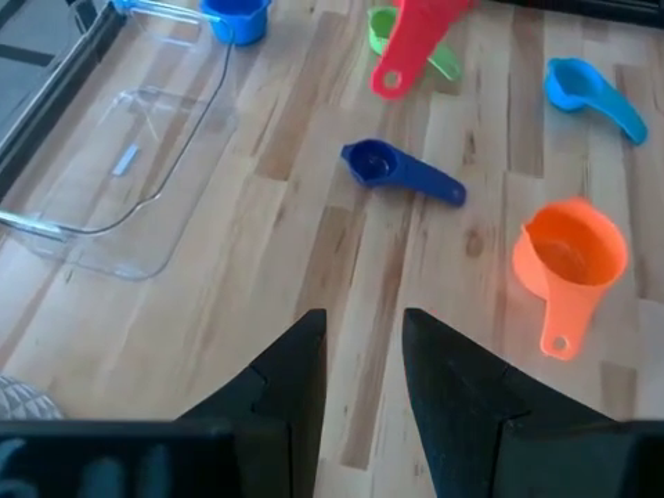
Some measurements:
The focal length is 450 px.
side shift to align with the orange plastic cup at (570, 248) = Right by 22.2cm
side shift to align with the red plastic measuring cup at (426, 29) = Right by 4.7cm
the orange plastic cup at (570, 248) forward offset from the fingertips along the tool axis = 31.1cm
fingertip plane to the red plastic measuring cup at (426, 29) = 19.7cm
in-hand camera vertical offset from the gripper axis to the red plastic measuring cup at (426, 29) = Up by 8.9cm
